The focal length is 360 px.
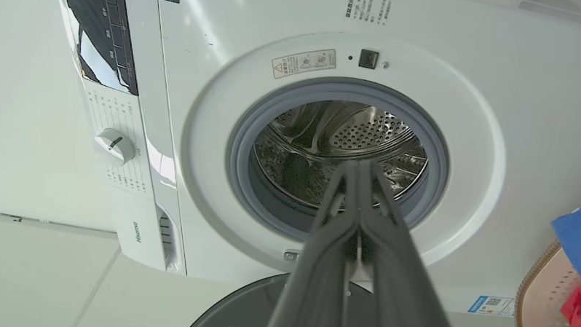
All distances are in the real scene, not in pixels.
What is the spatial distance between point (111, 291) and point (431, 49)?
132.7cm

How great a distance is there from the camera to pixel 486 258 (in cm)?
59.8

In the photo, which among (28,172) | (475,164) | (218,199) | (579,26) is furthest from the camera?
(28,172)

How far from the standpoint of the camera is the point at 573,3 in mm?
430

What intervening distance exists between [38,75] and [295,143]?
2.682 ft

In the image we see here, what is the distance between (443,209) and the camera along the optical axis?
22.10 inches

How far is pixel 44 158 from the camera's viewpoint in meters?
1.407

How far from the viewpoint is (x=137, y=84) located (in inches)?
19.32

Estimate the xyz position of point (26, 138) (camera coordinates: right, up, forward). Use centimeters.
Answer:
(-88.1, 8.8, 135.9)

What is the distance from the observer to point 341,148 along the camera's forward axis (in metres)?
0.945

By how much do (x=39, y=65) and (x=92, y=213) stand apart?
0.631 metres

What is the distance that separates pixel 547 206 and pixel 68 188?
156.2cm

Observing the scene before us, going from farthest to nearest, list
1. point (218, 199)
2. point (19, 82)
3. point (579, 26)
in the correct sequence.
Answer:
point (19, 82) > point (218, 199) > point (579, 26)

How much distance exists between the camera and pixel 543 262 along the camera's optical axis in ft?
1.646

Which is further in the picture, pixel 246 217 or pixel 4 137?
pixel 4 137

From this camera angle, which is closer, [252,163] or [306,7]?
[306,7]

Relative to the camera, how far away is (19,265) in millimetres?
1444

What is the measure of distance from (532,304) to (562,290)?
0.053m

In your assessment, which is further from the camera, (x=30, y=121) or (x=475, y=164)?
(x=30, y=121)

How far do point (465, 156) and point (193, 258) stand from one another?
0.512m

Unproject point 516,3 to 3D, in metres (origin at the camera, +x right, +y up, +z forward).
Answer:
(0.247, 0.178, 0.356)

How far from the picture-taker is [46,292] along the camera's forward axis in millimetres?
1361

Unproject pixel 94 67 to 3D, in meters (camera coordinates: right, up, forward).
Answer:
(-0.246, 0.123, 0.499)
